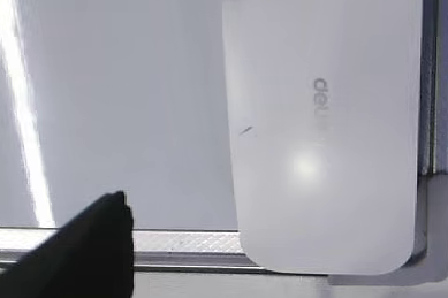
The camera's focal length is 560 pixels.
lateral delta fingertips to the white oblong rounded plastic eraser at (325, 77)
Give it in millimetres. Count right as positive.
11
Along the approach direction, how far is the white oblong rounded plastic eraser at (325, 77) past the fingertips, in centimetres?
6.6
